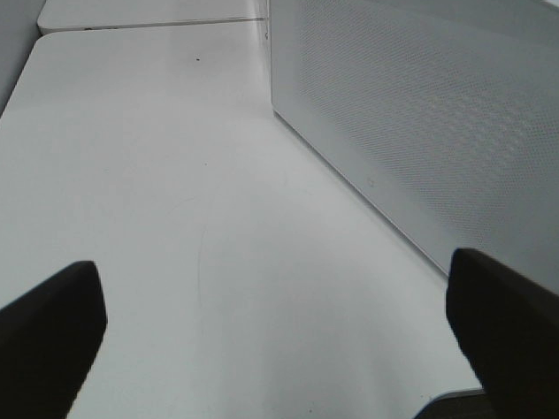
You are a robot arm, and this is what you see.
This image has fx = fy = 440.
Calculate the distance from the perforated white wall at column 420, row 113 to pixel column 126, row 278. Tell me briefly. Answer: About 29.5 cm apart.
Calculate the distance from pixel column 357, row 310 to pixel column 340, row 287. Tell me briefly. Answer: About 2.5 cm apart.
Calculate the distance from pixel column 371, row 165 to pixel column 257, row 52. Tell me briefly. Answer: About 31.6 cm apart.
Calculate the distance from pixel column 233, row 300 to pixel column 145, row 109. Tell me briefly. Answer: About 30.2 cm apart.
